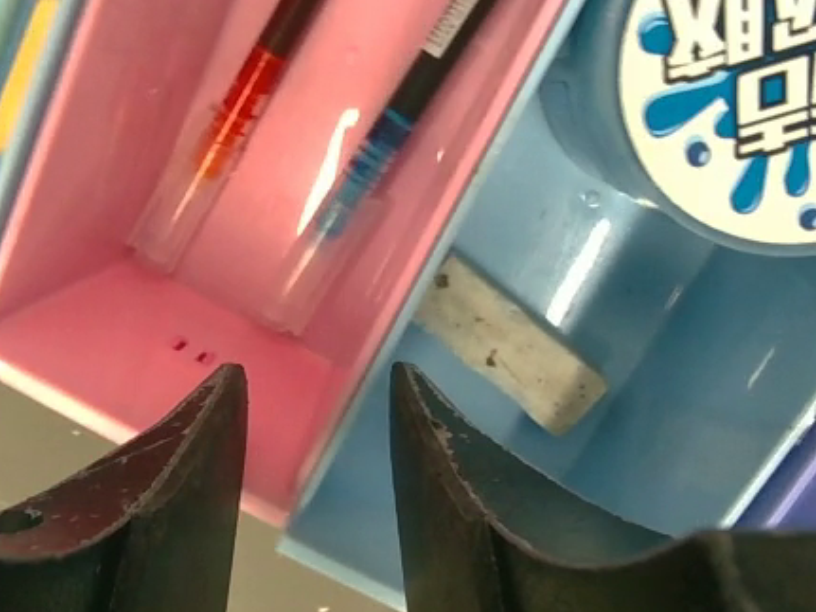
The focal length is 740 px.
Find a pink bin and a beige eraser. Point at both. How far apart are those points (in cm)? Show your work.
Pink bin: pixel (93, 334), depth ≈ 17.5 cm
Beige eraser: pixel (489, 330), depth ≈ 20.7 cm
Difference in the image plane ≈ 10.0 cm
Depth difference = 20.7 − 17.5 = 3.2 cm
Straight-line distance = √(difference in the image plane² + depth difference²) = √(10.0² + 3.2²) = 10.5 cm
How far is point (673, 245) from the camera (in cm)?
19.5
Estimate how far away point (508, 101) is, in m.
0.128
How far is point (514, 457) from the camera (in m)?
0.098
